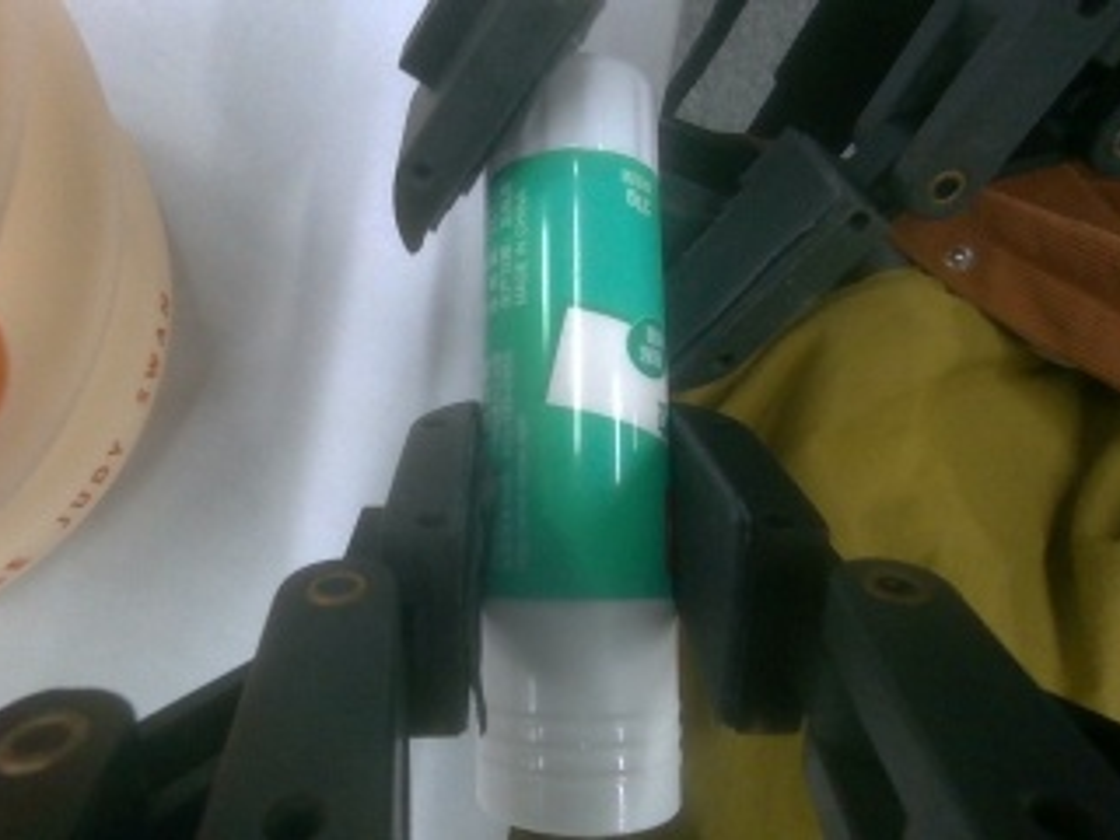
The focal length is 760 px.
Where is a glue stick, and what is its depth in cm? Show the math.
Position in the image: (579, 743)
Endpoints: (488, 444), (663, 444)
Size in pixels = 663 - 488 = 175 px
True size ~ 1.9 cm
Distance from the camera = focal length * true size / size in pixels = 760 * 1.9 / 175 = 8.3 cm
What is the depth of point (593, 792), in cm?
7.5
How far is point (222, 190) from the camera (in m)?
0.14
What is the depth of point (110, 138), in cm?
9.1
